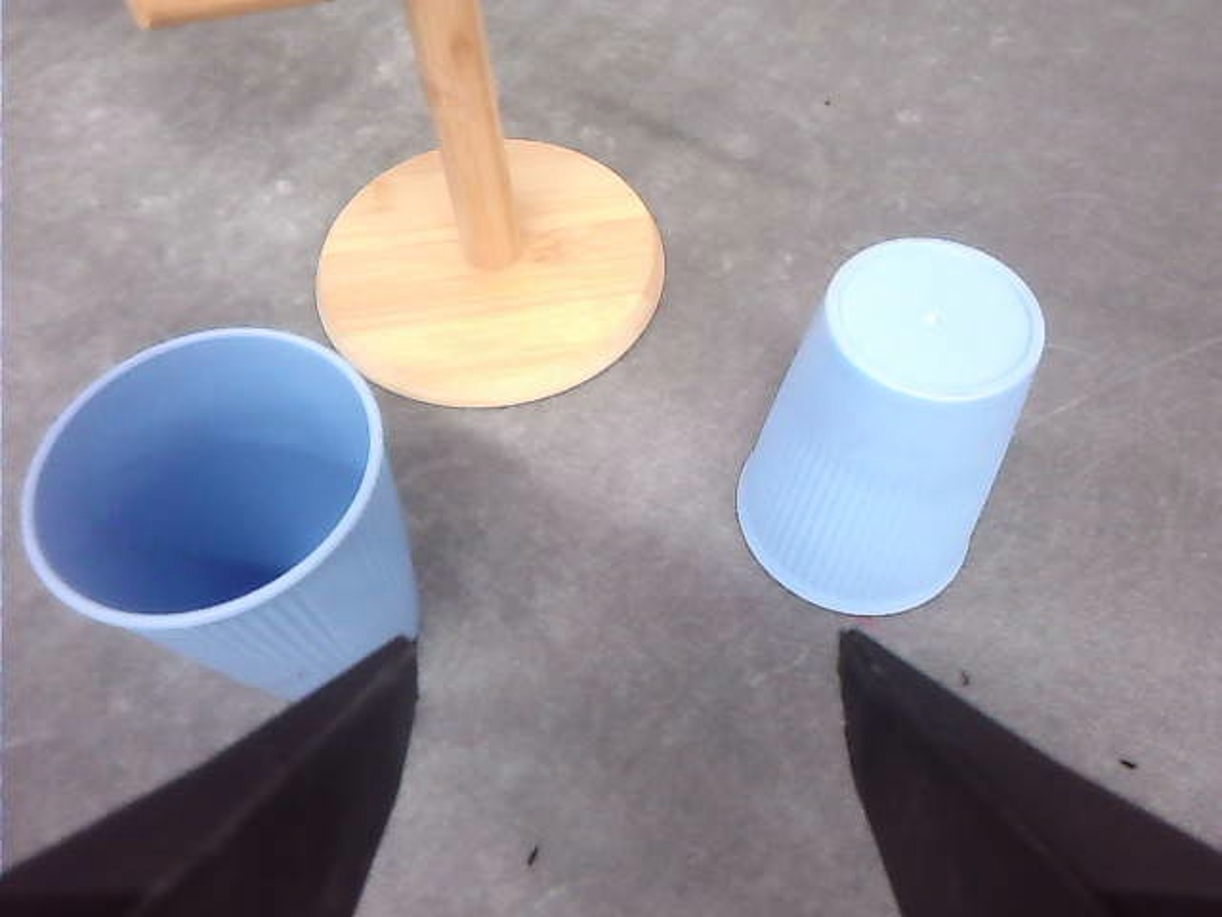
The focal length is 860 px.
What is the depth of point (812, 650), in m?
0.29
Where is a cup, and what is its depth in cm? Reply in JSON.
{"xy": [210, 501], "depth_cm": 26.3}
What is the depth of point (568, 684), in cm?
28.6
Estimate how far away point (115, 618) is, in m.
0.18
